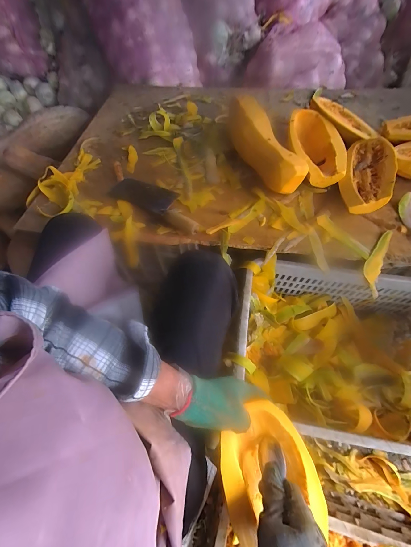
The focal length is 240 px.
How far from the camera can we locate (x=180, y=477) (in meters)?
0.273

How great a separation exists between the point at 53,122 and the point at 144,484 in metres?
1.178

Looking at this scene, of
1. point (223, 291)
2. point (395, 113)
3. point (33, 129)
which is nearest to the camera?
point (223, 291)

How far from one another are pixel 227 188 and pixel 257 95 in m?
0.686

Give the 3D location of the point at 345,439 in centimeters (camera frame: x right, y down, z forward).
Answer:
(25.0, 29.6, 42.1)

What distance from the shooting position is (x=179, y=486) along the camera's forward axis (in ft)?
0.881

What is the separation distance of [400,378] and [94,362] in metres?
0.757

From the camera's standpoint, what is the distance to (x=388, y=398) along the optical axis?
61.5cm

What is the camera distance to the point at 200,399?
292 millimetres

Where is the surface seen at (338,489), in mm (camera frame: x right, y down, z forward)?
(340, 553, 604)

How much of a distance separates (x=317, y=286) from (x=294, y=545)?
0.531 m

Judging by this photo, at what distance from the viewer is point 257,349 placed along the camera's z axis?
27.77 inches

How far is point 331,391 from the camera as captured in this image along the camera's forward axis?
0.605 meters

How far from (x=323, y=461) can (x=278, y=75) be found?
147.5cm

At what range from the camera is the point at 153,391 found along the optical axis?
0.298 m

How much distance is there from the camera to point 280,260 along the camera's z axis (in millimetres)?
596

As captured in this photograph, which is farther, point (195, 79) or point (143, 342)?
point (195, 79)

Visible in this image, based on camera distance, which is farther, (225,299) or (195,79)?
(195,79)

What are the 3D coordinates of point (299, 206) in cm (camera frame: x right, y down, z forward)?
(24.1, -17.3, 60.8)

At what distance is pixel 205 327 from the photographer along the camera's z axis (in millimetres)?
376

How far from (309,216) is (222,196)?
0.744ft

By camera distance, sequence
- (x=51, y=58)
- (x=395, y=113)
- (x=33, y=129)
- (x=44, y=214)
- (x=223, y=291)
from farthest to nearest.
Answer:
(x=51, y=58), (x=33, y=129), (x=395, y=113), (x=44, y=214), (x=223, y=291)

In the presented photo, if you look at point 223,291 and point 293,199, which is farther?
point 293,199
